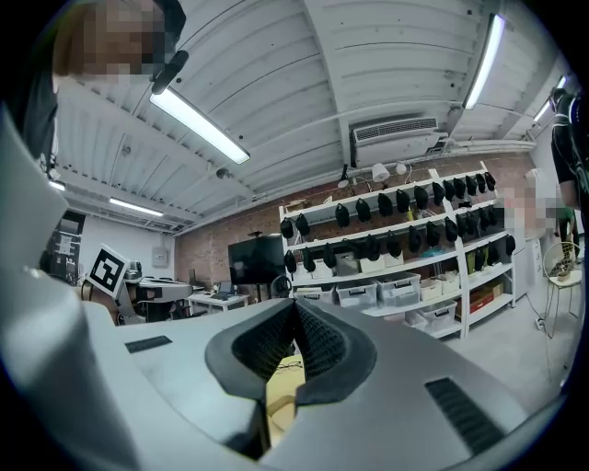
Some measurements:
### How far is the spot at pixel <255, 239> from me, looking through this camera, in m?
2.142 m

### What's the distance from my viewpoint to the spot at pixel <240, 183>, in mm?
2625 mm

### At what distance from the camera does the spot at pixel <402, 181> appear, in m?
1.848 m

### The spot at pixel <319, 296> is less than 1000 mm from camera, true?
no

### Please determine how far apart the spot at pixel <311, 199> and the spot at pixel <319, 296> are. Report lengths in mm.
1626 mm

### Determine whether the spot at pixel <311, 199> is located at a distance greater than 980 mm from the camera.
yes

